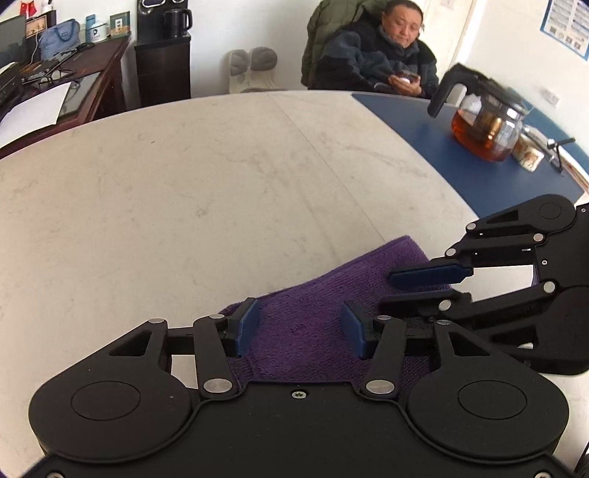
[request] How much farther off is the spot at pixel x=203, y=113 than the spot at pixel x=80, y=352? Use millimeters. No need to be exact.
[reply] Something like 201 millimeters.
[request] Determine whether the spot at pixel x=380, y=378 is positioned farther from the camera than the spot at pixel x=158, y=53. (yes/no)
[reply] no
[request] Please tell me the depth of the spot at pixel x=143, y=340 as seen from the camera. Use millimeters. No need to be exact.
[reply] The camera is 79 millimeters from the spot at pixel x=143, y=340.
[request] Which of the two, the spot at pixel x=433, y=34 or the spot at pixel x=339, y=45, is further from the camera?
[reply] The spot at pixel x=433, y=34, by depth.
[request] Give an estimate of the distance between the spot at pixel x=158, y=53 and the spot at pixel x=143, y=340. Use millimeters. No need to be exact.
[reply] Roughly 1580 millimeters.
